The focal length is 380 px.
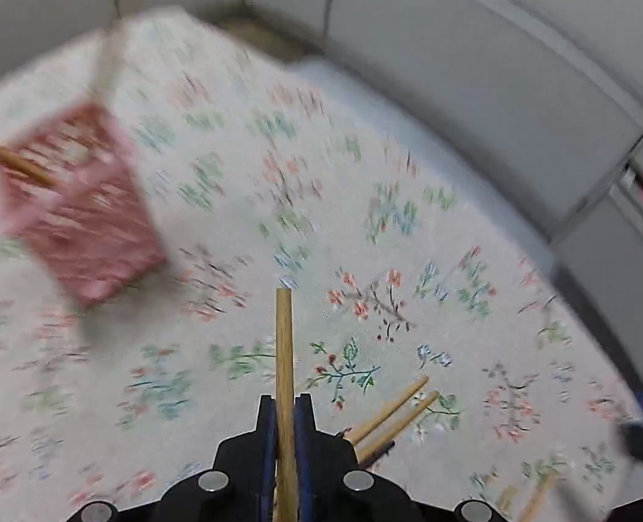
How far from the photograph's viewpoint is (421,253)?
0.848ft

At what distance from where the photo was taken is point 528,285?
0.259 metres

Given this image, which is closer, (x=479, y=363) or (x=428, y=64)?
(x=479, y=363)

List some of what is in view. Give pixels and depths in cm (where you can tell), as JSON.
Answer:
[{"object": "holder", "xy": [79, 212], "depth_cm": 14.4}, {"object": "single bamboo chopstick", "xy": [284, 352]}]

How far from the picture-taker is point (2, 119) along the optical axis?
28.6cm

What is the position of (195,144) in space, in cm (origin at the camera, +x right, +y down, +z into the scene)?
(-10.1, -9.8, 28.8)

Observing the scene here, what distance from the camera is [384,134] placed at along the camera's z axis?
32.0 cm

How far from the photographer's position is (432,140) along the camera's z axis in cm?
83.0

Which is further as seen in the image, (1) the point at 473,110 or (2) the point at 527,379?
(1) the point at 473,110

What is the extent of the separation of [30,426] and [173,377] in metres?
0.102

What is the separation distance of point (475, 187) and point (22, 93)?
823 millimetres

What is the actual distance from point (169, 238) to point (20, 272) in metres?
0.120

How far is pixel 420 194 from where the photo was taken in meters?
0.287

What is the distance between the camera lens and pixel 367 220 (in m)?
0.267

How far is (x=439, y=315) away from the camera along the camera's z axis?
0.236 m

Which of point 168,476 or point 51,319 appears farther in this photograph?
point 51,319

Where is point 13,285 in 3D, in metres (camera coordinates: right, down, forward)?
(-0.219, 0.008, 0.204)

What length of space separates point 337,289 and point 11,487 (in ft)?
0.807
